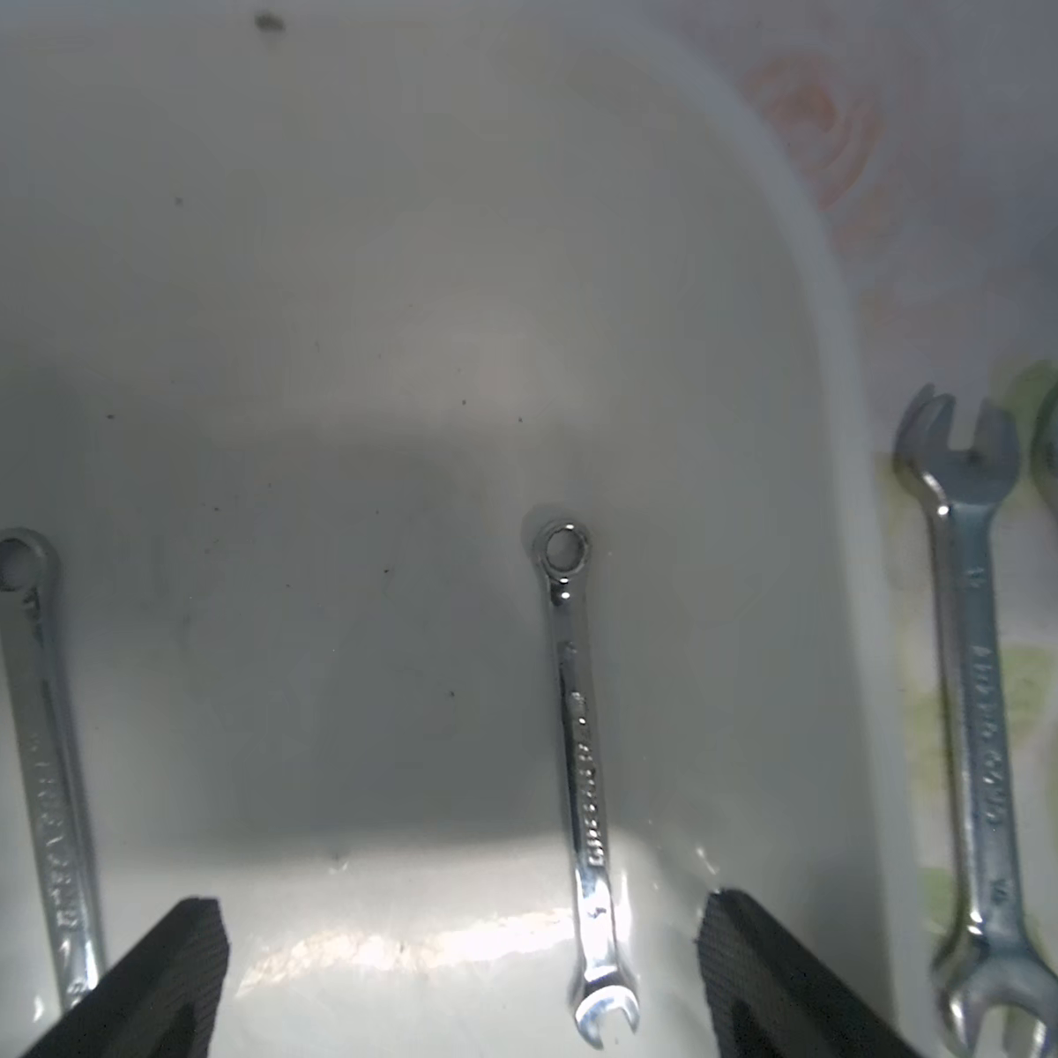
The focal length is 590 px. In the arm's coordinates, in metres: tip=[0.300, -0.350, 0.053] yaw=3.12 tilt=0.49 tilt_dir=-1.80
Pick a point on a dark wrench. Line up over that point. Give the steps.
Dark wrench: at (987, 972)
Spot straight below the gripper: (443, 812)
Error right in the image ≈ 0.132 m
Error up in the image ≈ -0.040 m
Image right, in the arm's axes = (cos(yaw), sin(yaw)) = (cos(3.12), sin(3.12)) = (-1.000, 0.022)
Image up, in the arm's axes = (-sin(yaw), cos(yaw)) = (-0.022, -1.000)
Move = error right * image right + error up * image up = 0.132 * (-1.000, 0.022) + (-0.040) * (-0.022, -1.000) = (-0.131, 0.043) m
Goal = tip + move = (0.300, -0.350) + (-0.131, 0.043) = (0.169, -0.307) m
Length of the move = sqrt((-0.131)^2 + 0.043^2) = 0.138 m
Already lined up (within 0.02 m)? 0.138 >= 0.02, so no
